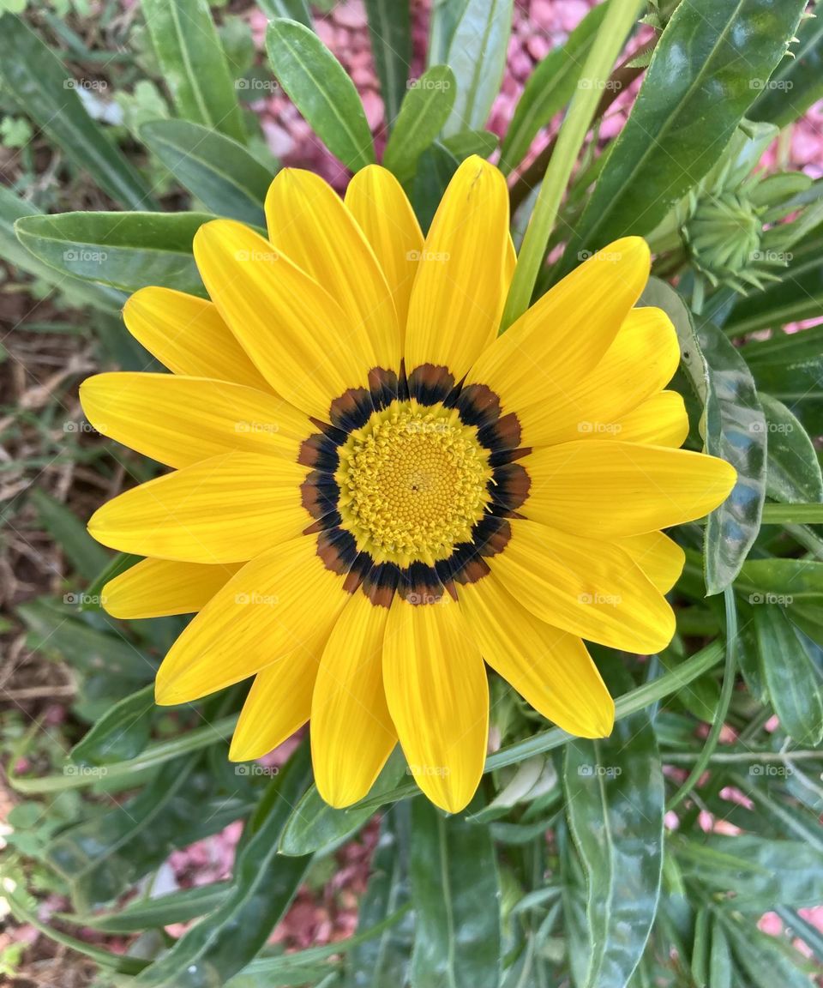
In this image, is the dark ring on flower center @ 484,527 over 30 centimeters away from the camera? (yes/no) no
In this image, is the flower center @ 412,483 over 6.3 centimeters away from the camera? (yes/no) yes
In this image, is the yellow petal @ 191,416 over 4.6 centimeters away from the camera? (yes/no) yes
In this image, is the point at 465,687 over 20 centimeters away from the camera? (yes/no) no
In this image, is the point at 805,477 over 20 centimeters away from the camera? (yes/no) no
